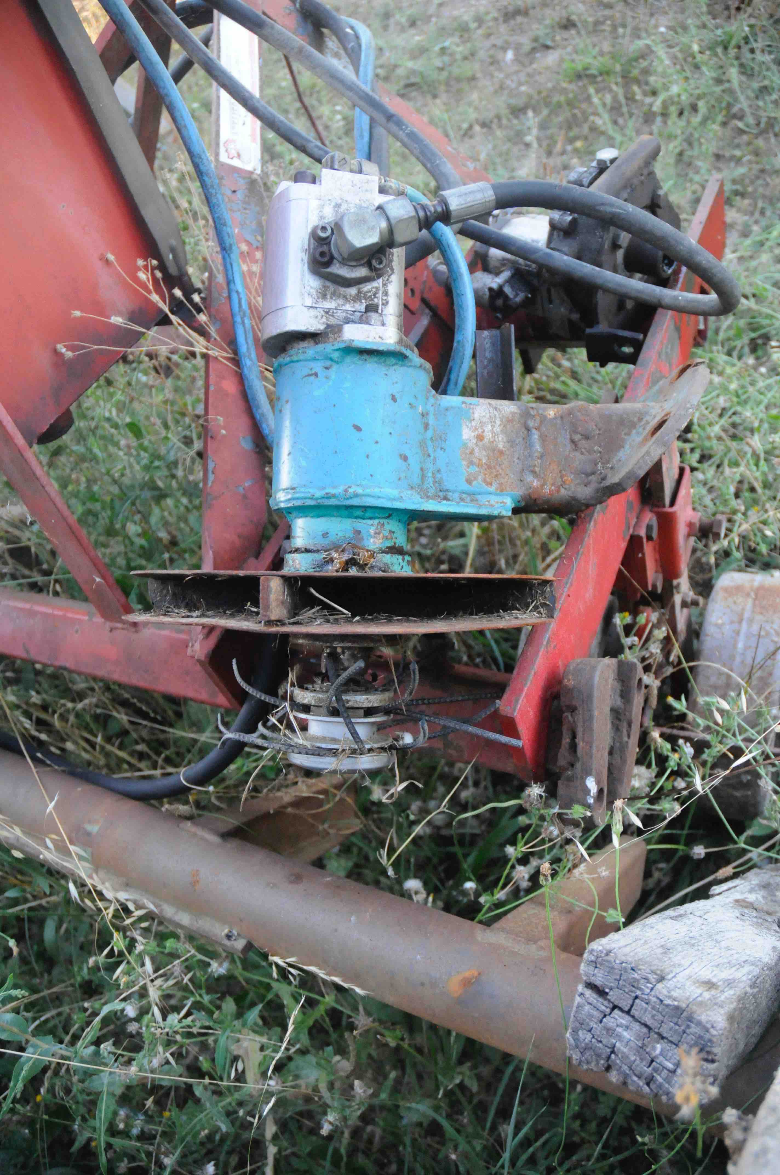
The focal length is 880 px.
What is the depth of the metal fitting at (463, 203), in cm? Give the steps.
Edge pixels: (445, 208), (493, 192)
Physical span ≈ 4.0 cm
Span in pixels = sqrt((493 - 445)^2 + (208 - 192)^2) = 51 px
Distance = focal length * physical span / span in pixels = 880 * 4.0 / 51 = 69.0 cm
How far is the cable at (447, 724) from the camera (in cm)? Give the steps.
Edge pixels: (389, 707), (521, 741)
Physical span ≈ 10.8 cm
Span in pixels = sqrt((521 - 389)^2 + (741 - 707)^2) = 136 px
Distance = focal length * physical span / span in pixels = 880 * 10.8 / 136 = 69.9 cm
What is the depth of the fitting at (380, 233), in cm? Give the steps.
Edge pixels: (331, 245), (417, 214)
Physical span ≈ 6.8 cm
Span in pixels = sqrt((417 - 331)^2 + (245 - 214)^2) = 91 px
Distance = focal length * physical span / span in pixels = 880 * 6.8 / 91 = 65.8 cm
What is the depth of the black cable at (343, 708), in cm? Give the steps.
Edge pixels: (360, 660), (361, 754)
Physical span ≈ 7.3 cm
Span in pixels = sqrt((361 - 360)^2 + (754 - 660)^2) = 94 px
Distance = focal length * physical span / span in pixels = 880 * 7.3 / 94 = 68.3 cm
